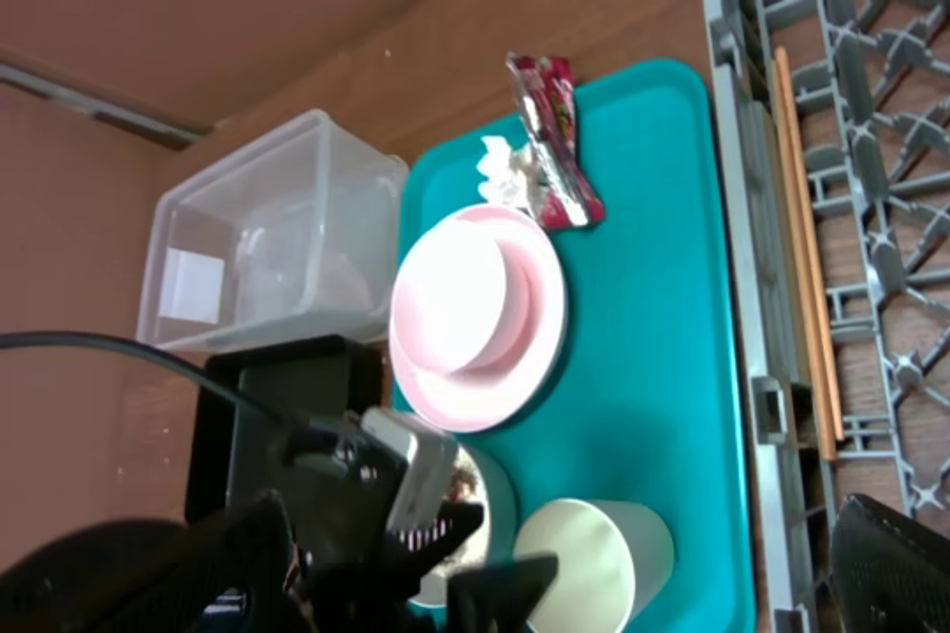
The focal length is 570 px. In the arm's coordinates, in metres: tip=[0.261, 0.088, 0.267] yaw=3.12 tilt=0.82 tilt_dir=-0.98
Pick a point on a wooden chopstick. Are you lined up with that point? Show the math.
Wooden chopstick: pixel (806, 257)
Where the gripper would land, going straight down: (781, 472)
Error right in the picture ≈ 0.009 m
Error up in the picture ≈ 0.113 m
Picture right, in the arm's axes = (cos(yaw), sin(yaw)) = (cos(3.12), sin(3.12)) = (-1.000, 0.022)
Picture up, in the arm's axes = (-sin(yaw), cos(yaw)) = (-0.022, -1.000)
Move = error right × picture right + error up × picture up = 0.009 × (-1.000, 0.022) + 0.113 × (-0.022, -1.000) = (-0.011, -0.113) m
Goal = tip + move = (0.261, 0.088) + (-0.011, -0.113) = (0.250, -0.025) m
Distance to move = √((-0.011)² + (-0.113)²) = 0.114 m
Lined up (within 0.02 m)? 0.114 ≥ 0.02, so no
